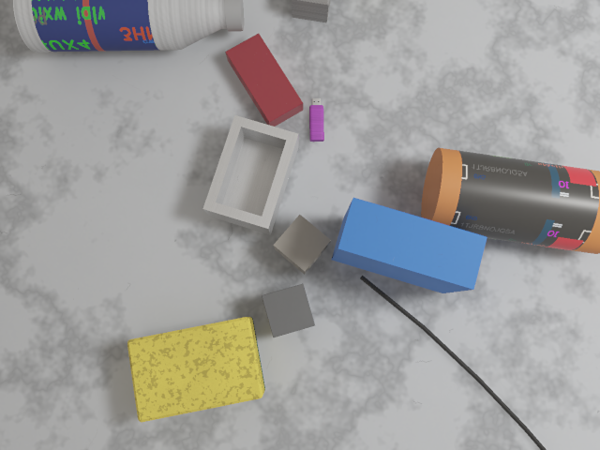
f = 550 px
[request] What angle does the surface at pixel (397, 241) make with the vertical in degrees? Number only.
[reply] 90
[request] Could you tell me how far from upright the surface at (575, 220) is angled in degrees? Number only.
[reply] 61
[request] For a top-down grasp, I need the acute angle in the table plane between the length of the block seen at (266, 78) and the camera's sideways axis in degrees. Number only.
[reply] 59
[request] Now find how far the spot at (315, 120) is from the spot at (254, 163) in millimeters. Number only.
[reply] 67
